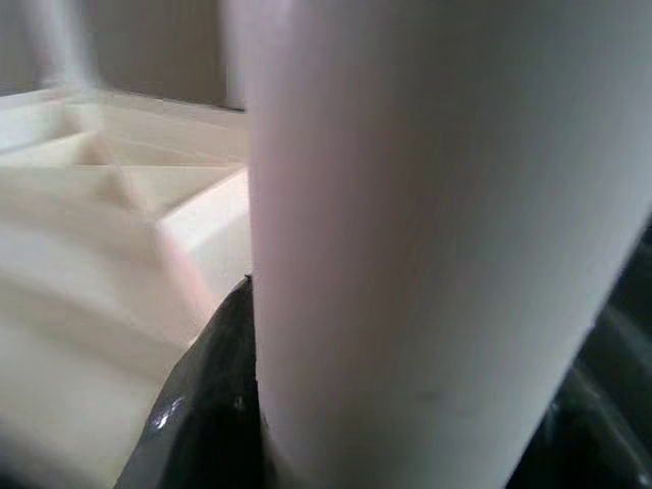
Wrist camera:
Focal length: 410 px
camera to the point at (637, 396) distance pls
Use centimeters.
6.2
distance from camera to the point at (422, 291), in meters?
0.058
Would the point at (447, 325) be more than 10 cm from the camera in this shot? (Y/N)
N
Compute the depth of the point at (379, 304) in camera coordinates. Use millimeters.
60
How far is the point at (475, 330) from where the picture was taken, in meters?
0.061
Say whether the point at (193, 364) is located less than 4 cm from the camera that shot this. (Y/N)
N
